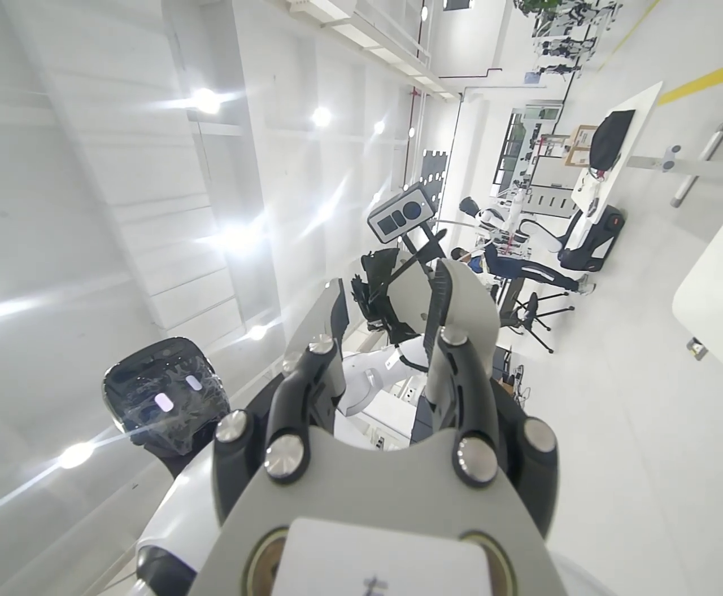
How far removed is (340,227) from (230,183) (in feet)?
7.911

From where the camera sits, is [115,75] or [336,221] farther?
[336,221]

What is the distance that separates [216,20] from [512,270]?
4.508 meters

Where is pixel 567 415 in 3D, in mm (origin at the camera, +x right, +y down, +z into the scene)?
(1556, 1163, 2132)

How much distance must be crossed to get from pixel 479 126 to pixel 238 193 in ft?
19.765

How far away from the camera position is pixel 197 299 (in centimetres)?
349.1

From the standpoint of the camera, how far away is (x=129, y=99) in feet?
7.551

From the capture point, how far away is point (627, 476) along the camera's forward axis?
53.04 inches

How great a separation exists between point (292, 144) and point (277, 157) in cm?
38.4

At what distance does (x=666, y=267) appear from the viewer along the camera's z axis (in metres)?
1.543

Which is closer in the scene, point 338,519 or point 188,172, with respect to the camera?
point 338,519

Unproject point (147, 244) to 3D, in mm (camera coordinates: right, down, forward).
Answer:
(-2586, -370, 2767)

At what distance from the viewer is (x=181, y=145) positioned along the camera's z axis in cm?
276.5

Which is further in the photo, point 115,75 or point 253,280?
point 253,280

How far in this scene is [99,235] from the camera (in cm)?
260.8

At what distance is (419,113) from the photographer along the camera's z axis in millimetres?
6839

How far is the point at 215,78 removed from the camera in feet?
10.335
